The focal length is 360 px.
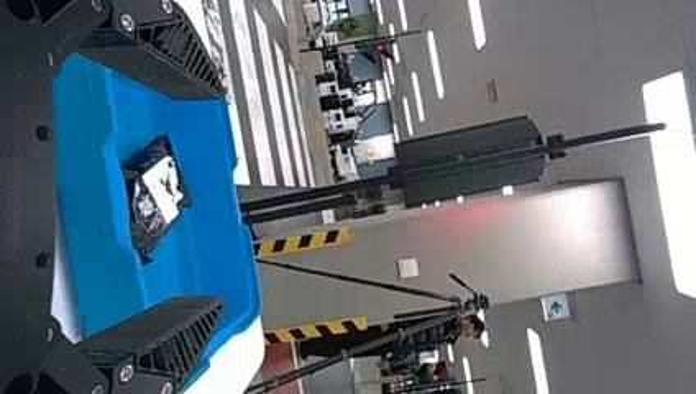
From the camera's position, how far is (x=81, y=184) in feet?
0.858

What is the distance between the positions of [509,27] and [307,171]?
3.778m

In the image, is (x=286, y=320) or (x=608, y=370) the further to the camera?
(x=608, y=370)

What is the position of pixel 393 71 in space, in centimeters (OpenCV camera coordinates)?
(88.5, -277.1, 795.6)

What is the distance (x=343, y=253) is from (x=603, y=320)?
2.236 m

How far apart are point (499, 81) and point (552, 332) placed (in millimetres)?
2878

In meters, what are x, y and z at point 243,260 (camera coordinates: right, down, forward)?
(-0.149, 0.088, 0.483)

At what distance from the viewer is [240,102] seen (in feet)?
10.456

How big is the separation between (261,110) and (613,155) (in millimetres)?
3209

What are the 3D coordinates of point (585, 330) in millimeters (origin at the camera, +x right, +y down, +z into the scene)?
(2094, 1227, 3192)

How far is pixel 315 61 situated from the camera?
748.4 centimetres

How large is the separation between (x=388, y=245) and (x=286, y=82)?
397.2cm

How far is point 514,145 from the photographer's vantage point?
5.736 ft

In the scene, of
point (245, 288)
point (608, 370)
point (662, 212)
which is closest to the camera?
point (245, 288)

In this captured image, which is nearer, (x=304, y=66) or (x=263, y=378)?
(x=263, y=378)

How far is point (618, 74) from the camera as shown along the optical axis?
7.604 feet

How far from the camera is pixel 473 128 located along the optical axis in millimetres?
1839

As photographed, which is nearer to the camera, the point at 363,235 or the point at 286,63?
the point at 363,235

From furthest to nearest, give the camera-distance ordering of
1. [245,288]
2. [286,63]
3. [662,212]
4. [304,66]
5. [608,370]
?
[304,66], [286,63], [608,370], [662,212], [245,288]

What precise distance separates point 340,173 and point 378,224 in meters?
5.783

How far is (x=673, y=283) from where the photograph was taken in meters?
2.156

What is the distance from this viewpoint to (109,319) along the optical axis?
0.260 metres

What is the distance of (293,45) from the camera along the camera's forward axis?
22.216ft
